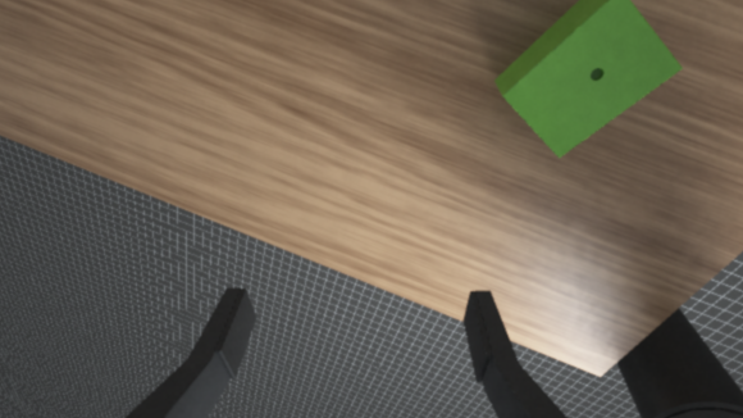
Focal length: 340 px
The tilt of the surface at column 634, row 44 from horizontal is 0°.
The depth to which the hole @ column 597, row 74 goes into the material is 0.004 m.
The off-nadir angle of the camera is 31°.
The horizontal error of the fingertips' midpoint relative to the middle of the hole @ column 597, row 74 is 0.123 m.
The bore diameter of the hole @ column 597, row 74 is 0.006 m.
